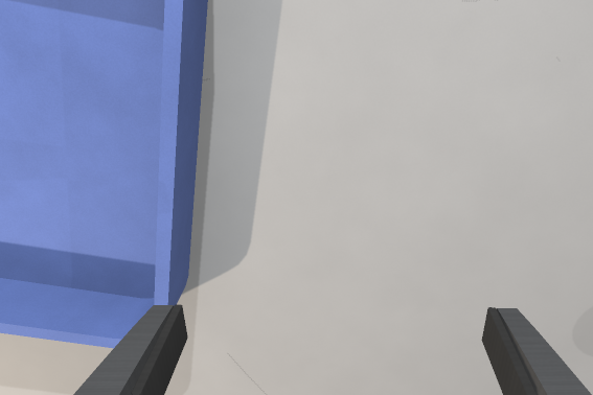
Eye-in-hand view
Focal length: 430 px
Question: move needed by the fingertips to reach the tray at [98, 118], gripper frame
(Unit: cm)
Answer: Move 11.9 cm to the left, 3.3 cm up and 10.3 cm forward.

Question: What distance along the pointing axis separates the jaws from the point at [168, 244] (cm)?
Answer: The point at [168, 244] is 7.0 cm ahead.

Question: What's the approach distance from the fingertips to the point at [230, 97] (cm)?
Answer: The point at [230, 97] is 10.7 cm ahead.

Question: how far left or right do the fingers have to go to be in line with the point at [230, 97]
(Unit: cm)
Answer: From here, 5.2 cm to the left.

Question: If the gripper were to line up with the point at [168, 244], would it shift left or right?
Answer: Left, that's it.

